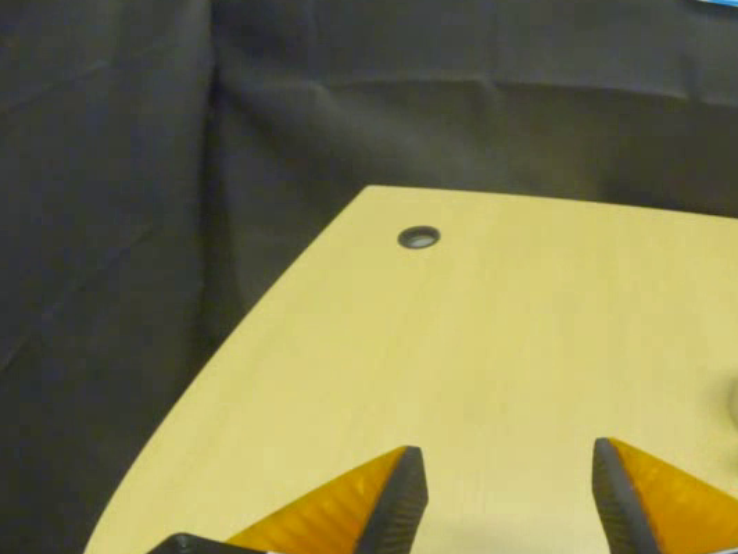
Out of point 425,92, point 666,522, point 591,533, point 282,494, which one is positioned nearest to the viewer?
point 666,522

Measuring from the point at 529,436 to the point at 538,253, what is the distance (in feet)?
0.939

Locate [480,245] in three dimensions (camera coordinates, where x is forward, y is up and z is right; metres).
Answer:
(0.543, 0.046, 0.141)

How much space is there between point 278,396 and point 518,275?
0.300 meters

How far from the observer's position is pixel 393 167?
765mm

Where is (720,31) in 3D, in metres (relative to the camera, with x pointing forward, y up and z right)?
(0.379, 0.412, 0.464)

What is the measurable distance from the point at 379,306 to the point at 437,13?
0.527m

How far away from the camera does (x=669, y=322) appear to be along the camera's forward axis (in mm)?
371

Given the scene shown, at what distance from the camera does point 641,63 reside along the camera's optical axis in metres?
0.476

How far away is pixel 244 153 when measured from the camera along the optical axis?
33.77 inches

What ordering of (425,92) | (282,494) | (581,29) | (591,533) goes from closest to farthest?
(591,533) < (282,494) < (581,29) < (425,92)

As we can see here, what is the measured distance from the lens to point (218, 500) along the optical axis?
30.1 cm

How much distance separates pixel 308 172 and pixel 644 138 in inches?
23.90

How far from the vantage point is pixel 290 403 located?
0.379 metres

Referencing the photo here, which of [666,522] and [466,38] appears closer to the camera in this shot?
[666,522]

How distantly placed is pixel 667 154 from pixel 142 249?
0.901m

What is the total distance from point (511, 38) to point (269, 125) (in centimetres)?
48.2

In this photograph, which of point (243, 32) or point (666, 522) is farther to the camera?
point (243, 32)

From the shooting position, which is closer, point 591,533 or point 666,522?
point 666,522

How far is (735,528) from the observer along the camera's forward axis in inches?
2.37

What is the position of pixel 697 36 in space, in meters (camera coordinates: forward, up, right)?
(0.405, 0.402, 0.433)

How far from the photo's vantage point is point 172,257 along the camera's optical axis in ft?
2.594

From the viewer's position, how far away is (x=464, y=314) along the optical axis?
0.442m
